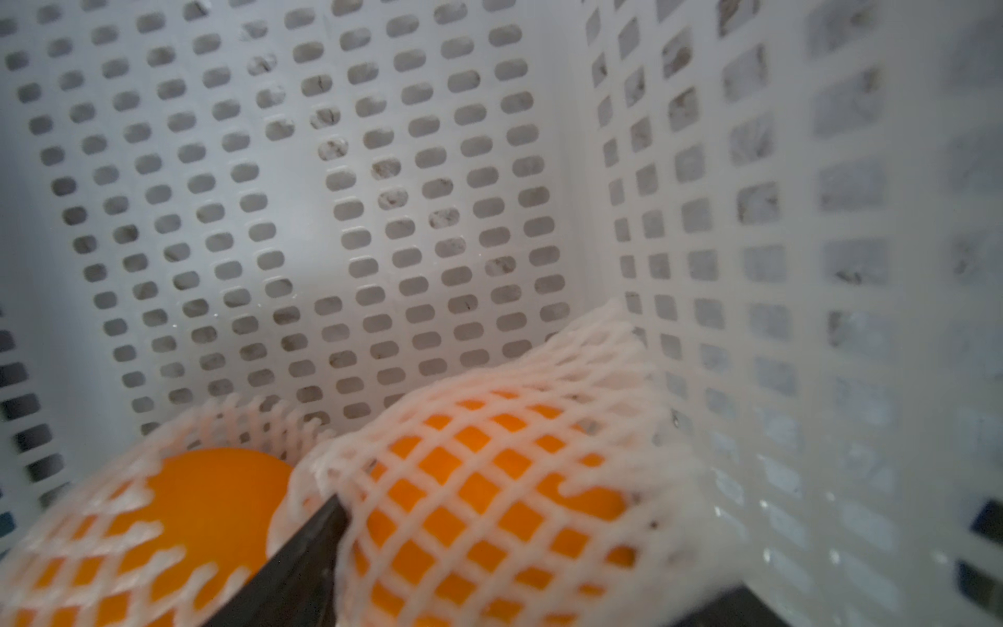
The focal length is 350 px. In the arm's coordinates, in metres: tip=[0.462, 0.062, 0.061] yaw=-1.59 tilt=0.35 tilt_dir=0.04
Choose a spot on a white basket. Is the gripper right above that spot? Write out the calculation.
White basket: pixel (736, 162)
Where the gripper would land: (498, 442)
Offset right in the image ≈ 0.045 m
Offset up in the image ≈ 0.080 m
Image right, in the arm's axes = (cos(yaw), sin(yaw)) = (cos(-1.59), sin(-1.59)) = (-0.019, -1.000)
Image up, in the arm's axes = (-sin(yaw), cos(yaw)) = (1.000, -0.019)
Move = offset right · image right + offset up · image up = 0.045 · (-0.019, -1.000) + 0.080 · (1.000, -0.019) = (0.079, -0.047) m
Target = tip + move = (0.462, 0.062) + (0.079, -0.047) = (0.541, 0.015) m
Length of the move = √(0.079² + (-0.047)²) = 0.092 m
Lined up (within 0.02 m)? 0.092 ≥ 0.02, so no
